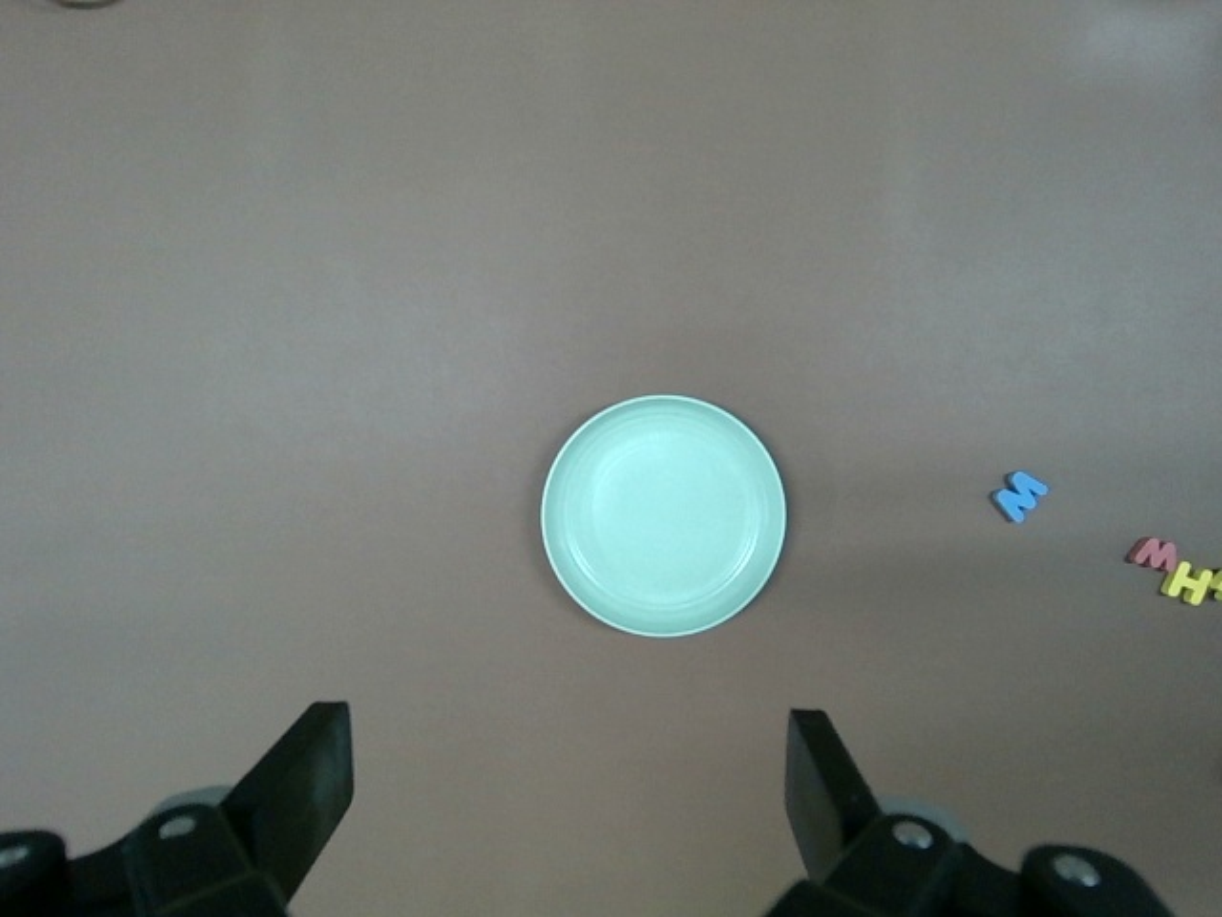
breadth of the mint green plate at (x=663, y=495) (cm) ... 20
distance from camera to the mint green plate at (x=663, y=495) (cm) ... 62
